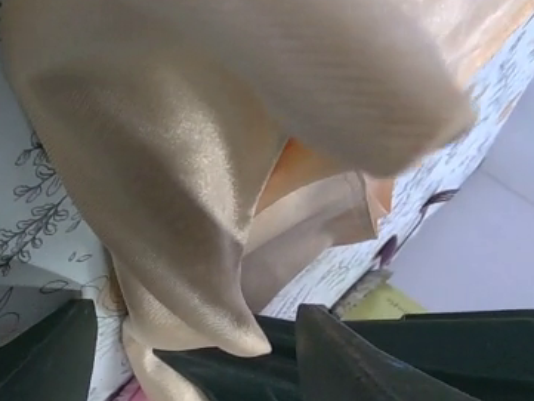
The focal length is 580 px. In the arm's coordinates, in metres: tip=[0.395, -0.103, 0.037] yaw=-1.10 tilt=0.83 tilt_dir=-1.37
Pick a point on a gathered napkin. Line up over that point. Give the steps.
Gathered napkin: pixel (240, 153)
Going straight down, the gripper lands at: (191, 313)
Gap right in the image ≈ 0.014 m
Gap up in the image ≈ 0.054 m
Image right, in the arm's axes = (cos(yaw), sin(yaw)) = (cos(-1.10), sin(-1.10)) = (0.454, -0.891)
Image up, in the arm's axes = (-sin(yaw), cos(yaw)) = (0.891, 0.454)
Move = gap right * image right + gap up * image up = 0.014 * (0.454, -0.891) + 0.054 * (0.891, 0.454) = (0.054, 0.012) m
New position = tip + move = (0.395, -0.103) + (0.054, 0.012) = (0.449, -0.091) m
Length of the move = sqrt(0.054^2 + 0.012^2) = 0.055 m
Already lined up (within 0.02 m)? 0.055 >= 0.02, so no
